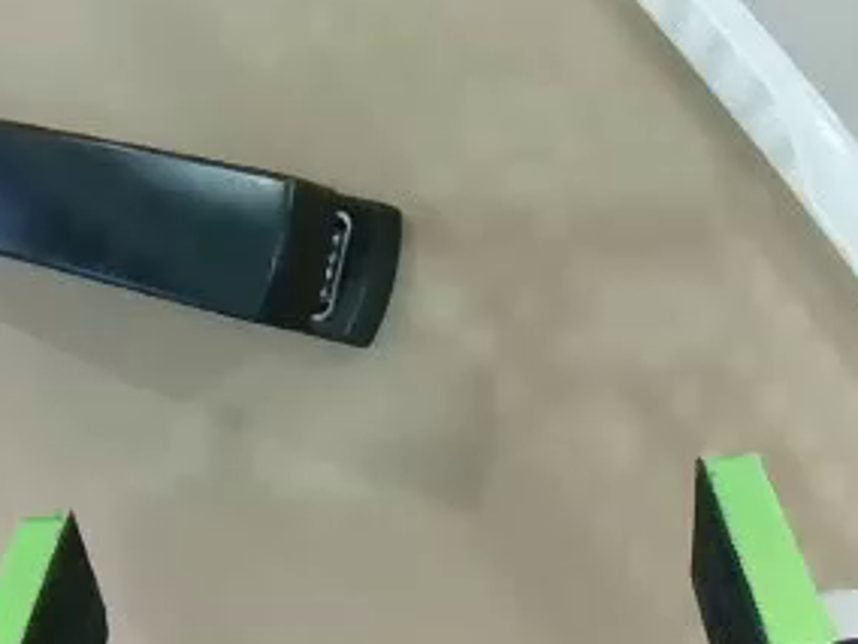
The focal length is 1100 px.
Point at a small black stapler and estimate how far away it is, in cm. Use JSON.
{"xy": [128, 225], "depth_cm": 20.7}
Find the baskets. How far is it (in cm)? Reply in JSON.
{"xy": [756, 43], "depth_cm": 16.2}
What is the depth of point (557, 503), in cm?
23.4
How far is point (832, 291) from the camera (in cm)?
22.4
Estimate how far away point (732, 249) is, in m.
0.23
